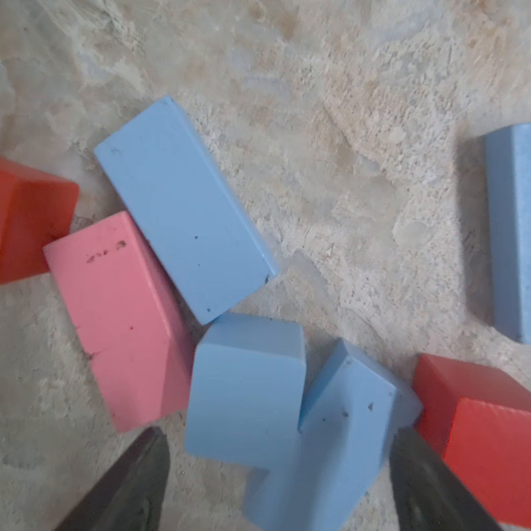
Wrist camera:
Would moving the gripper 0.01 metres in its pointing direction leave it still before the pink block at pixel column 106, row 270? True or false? True.
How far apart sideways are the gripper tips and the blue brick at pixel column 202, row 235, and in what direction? I'd say 2.3 centimetres to the left.
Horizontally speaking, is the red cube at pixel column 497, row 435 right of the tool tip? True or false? True.
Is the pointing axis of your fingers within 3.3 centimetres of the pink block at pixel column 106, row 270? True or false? False.
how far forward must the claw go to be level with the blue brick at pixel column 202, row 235 Around 3.4 centimetres to go.
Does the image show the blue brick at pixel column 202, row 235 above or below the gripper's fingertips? In the image, the blue brick at pixel column 202, row 235 is above the gripper's fingertips.
